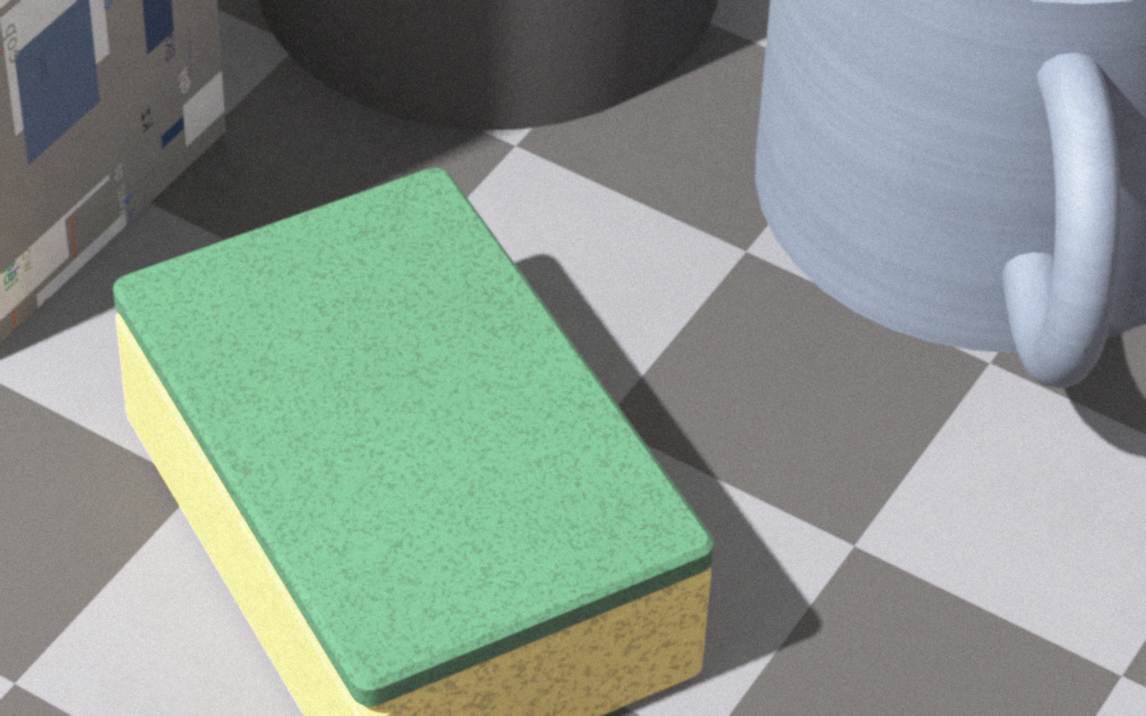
[request] how far is it the surface at <52, 424> to the mug located at <962, 168>
I need it in inches.
[reply] 6.1 in
[request] how far is it the surface at <310, 203> to the sponge located at <411, 467>
I need it in inches.
[reply] 3.8 in
[request] how far is it the surface at <272, 339> to the surface at <1059, 147>
I need it in inches.
[reply] 4.9 in
[request] how far is it the surface at <307, 556> to the surface at <1001, 473>
I need it in inches.
[reply] 4.9 in
[request] Is the surface at <310, 203> located more distant from the camera compared to the surface at <637, 607>? (Y/N)
[reply] Y
